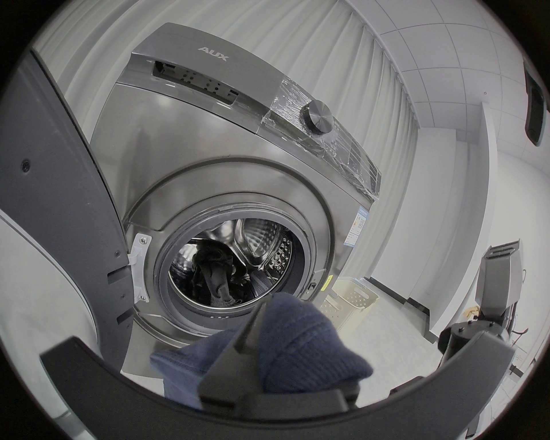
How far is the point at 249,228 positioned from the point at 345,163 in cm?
40.5

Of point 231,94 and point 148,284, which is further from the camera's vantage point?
point 148,284

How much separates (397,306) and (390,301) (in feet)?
0.41

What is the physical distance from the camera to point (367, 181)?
0.33 m

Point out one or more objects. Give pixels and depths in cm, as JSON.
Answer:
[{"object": "drum", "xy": [215, 276], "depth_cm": 41.7}]

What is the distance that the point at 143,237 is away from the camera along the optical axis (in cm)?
16.9

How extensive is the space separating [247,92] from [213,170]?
11.6 centimetres

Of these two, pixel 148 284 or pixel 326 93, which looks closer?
pixel 148 284

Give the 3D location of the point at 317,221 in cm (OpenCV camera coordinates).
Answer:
(9.2, 0.4, 30.9)

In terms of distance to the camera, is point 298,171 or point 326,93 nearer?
point 298,171

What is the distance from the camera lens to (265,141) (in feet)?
0.65

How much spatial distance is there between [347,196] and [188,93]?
1.136 ft

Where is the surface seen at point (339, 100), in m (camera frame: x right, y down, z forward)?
(0.484, -0.891, 0.865)

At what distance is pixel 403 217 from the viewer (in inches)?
72.77

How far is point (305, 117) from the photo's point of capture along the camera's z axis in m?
0.20

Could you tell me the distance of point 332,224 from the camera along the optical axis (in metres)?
0.33

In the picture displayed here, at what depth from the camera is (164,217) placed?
17.9 cm

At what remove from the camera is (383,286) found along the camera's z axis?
1.85 metres
